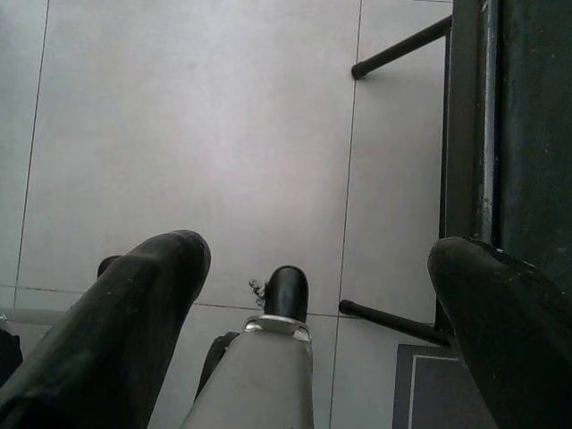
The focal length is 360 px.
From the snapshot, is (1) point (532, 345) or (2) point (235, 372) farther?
(2) point (235, 372)

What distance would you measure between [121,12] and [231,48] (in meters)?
0.204

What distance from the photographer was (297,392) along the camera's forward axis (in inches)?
8.57

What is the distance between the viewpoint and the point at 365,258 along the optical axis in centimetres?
64.1

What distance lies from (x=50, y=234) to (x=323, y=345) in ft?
1.712

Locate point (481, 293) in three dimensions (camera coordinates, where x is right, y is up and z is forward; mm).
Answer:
(42, -18, 78)

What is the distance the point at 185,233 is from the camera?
0.100 meters

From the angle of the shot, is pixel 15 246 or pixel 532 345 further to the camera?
pixel 15 246

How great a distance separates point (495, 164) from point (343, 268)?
0.447 m

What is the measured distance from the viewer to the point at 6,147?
0.632m

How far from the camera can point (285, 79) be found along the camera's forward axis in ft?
2.097

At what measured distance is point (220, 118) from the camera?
2.090ft

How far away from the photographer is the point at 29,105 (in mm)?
632

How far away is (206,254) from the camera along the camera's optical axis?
0.110 meters

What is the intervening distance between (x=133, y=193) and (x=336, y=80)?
0.410 metres

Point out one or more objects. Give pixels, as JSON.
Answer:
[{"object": "black folding seat", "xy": [527, 134]}]

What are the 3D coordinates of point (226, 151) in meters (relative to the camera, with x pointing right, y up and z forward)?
(-0.107, 0.105, 0.638)

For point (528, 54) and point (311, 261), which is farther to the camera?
point (311, 261)
